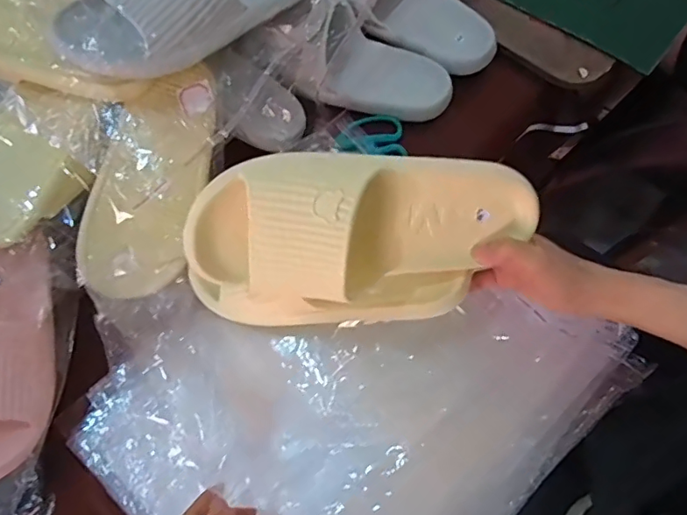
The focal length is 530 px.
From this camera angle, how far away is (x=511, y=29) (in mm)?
675

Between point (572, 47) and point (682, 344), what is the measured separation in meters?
0.423

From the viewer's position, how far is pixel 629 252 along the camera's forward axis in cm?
115.6

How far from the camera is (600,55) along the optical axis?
2.148 feet

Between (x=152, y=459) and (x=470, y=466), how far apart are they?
27.9 centimetres

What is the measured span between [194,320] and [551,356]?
1.086 ft

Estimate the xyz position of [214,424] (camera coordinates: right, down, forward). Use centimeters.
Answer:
(-12.0, 15.5, 49.2)

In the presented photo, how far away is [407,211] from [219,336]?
23.0cm

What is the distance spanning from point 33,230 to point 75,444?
20.1 centimetres

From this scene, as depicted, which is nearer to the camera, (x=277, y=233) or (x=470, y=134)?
(x=277, y=233)

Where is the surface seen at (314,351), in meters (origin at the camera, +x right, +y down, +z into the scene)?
(-0.029, 0.092, 0.517)

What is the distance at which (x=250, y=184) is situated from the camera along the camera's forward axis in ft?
1.237

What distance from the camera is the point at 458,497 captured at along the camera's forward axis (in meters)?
0.432

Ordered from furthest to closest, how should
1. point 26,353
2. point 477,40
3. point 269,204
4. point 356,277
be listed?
point 477,40 → point 26,353 → point 356,277 → point 269,204

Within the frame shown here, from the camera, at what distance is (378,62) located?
676mm

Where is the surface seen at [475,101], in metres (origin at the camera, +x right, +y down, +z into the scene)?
(0.174, -0.206, 0.697)

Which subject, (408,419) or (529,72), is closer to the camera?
(408,419)

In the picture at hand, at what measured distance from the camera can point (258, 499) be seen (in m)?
0.464

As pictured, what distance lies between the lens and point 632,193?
1.145m

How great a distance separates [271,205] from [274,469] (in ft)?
0.825

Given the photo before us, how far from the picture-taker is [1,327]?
443mm

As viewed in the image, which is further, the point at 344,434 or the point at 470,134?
the point at 470,134

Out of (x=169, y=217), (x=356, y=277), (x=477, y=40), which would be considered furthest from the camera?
(x=477, y=40)
